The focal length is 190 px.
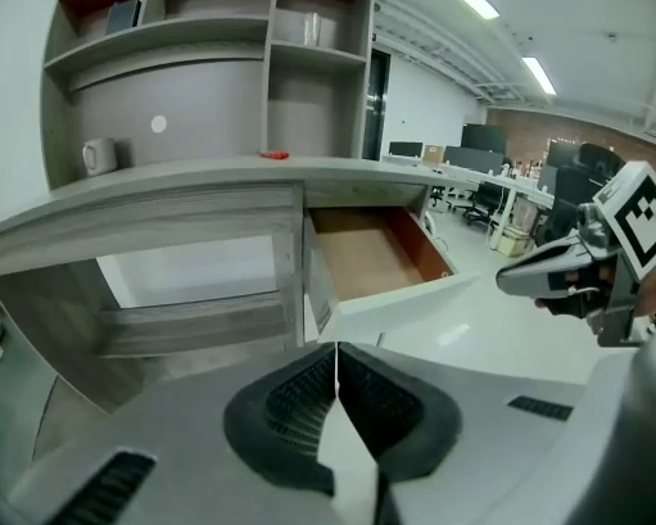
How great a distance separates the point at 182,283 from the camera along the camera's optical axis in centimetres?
52.4

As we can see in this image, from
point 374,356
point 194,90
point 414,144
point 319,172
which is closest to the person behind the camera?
point 374,356

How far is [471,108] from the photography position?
9.941 feet

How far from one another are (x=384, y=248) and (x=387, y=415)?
27.2cm

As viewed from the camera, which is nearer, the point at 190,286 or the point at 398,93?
the point at 190,286

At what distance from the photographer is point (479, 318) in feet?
2.902

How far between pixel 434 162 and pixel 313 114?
2.366 m

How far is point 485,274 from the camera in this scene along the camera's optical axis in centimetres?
135.1

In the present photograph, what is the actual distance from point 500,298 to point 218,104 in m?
1.706

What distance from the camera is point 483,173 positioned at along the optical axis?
5.293ft

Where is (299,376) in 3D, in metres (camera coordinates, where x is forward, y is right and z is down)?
(0.075, -0.012, 0.048)

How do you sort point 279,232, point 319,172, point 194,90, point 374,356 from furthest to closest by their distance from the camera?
point 194,90, point 279,232, point 319,172, point 374,356

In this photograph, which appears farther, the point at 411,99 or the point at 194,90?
the point at 411,99

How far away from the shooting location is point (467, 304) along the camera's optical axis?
98.4 cm

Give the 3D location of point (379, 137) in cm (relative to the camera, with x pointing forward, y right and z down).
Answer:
(304.1, 91.7, -224.8)

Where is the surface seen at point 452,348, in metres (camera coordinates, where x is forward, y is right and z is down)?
(0.743, 0.550, 0.394)

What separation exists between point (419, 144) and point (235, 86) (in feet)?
9.195

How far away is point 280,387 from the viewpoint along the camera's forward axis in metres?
0.065

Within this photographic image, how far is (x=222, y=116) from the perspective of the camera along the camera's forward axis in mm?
412

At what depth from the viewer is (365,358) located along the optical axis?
3.42 inches

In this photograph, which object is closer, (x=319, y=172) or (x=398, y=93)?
(x=319, y=172)

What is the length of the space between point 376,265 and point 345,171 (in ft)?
0.529

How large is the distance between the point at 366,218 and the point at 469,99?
5374 millimetres
